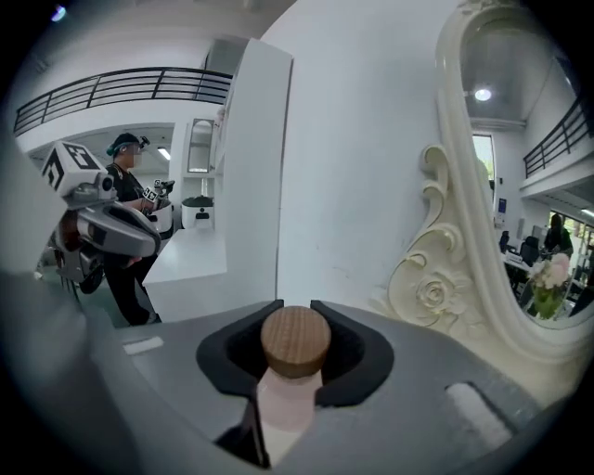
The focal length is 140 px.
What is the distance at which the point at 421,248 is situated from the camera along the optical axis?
18.9cm

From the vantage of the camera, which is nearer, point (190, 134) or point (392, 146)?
point (392, 146)

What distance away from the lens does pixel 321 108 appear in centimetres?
36.9

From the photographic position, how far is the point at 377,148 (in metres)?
0.262

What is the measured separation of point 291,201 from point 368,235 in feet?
1.116

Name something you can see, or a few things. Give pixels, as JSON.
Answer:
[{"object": "small container", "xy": [295, 341]}]

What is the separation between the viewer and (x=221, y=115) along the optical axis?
2.281 feet

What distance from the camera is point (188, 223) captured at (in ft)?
5.067

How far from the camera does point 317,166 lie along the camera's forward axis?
1.382 ft

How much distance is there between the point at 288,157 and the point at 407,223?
1.677 ft

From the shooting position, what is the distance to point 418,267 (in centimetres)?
19.2

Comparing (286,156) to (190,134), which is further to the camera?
(190,134)

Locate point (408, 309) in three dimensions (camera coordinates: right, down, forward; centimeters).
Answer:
(20.2, 13.6, 19.7)

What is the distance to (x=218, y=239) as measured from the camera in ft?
3.257

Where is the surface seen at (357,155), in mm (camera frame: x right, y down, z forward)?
(149, -195, 304)

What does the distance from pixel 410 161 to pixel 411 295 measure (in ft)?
0.815

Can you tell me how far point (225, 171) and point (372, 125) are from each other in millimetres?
493

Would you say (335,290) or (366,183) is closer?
(366,183)
